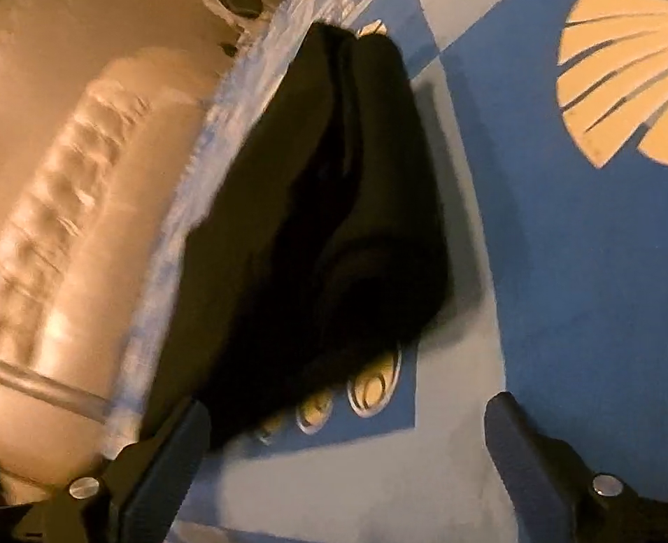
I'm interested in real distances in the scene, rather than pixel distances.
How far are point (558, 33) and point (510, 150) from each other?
0.06 m

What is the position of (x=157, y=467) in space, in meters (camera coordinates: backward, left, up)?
(-0.080, 0.038, -0.042)

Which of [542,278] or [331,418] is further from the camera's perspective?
[331,418]

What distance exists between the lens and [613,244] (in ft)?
0.34

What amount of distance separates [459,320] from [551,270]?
3.9 cm

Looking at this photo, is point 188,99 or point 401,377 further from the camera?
point 188,99

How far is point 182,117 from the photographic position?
5.084ft

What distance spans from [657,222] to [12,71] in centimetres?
244.5

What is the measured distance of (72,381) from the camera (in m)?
0.96

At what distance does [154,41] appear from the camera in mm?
2048

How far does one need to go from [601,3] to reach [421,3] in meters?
0.19

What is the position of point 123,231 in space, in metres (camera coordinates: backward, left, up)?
(-1.241, 0.664, 0.129)

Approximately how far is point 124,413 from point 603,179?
97.5cm

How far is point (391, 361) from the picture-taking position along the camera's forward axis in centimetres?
17.0

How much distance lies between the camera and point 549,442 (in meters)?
0.08

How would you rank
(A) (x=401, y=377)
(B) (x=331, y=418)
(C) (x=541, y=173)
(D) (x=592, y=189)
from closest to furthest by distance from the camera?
(D) (x=592, y=189), (C) (x=541, y=173), (A) (x=401, y=377), (B) (x=331, y=418)

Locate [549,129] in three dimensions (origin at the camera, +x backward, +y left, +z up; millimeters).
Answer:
(-138, -78, 53)

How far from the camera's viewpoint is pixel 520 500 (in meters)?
0.08

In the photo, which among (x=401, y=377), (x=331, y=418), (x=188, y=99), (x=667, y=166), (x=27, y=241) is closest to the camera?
(x=667, y=166)

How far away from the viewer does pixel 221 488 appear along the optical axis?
0.27 meters

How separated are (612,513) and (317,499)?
14.5 cm

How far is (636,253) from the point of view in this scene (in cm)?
9.5

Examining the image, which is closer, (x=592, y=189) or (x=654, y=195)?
(x=654, y=195)
